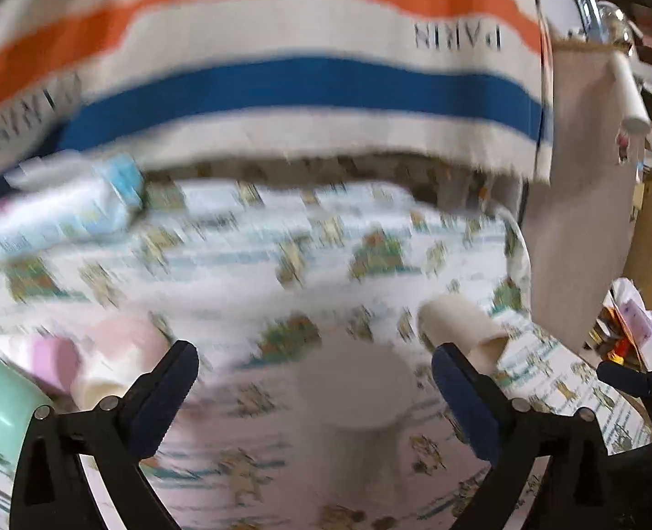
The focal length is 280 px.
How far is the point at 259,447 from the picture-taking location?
19.9 centimetres

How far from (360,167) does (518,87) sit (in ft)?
0.91

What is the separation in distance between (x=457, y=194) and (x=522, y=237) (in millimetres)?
166

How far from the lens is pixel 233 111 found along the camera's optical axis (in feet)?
0.81

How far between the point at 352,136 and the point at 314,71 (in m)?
0.08

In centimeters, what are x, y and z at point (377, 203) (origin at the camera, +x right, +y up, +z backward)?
(7.0, 8.3, -37.0)

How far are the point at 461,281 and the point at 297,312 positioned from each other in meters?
0.26

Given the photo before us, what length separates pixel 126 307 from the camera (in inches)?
8.77

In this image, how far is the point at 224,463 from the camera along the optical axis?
17.9 centimetres

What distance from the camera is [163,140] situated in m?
0.25

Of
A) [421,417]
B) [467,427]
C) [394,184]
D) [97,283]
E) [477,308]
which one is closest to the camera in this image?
[467,427]

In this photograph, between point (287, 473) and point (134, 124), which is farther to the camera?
point (134, 124)

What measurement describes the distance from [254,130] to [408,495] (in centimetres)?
36.3

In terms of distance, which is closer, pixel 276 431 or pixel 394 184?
pixel 276 431

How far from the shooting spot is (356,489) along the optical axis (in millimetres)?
170

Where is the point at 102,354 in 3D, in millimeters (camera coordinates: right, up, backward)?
(-178, -73, -164)

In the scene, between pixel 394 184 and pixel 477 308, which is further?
pixel 394 184

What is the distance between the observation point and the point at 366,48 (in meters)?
0.23

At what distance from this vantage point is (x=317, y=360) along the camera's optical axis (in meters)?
0.31

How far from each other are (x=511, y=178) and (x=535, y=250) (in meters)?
0.14

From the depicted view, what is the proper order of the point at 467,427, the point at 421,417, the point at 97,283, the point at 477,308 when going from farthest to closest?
the point at 477,308, the point at 421,417, the point at 97,283, the point at 467,427

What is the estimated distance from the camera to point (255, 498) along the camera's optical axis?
6.06 inches

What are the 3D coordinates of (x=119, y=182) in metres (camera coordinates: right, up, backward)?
(-0.200, 0.080, -0.209)
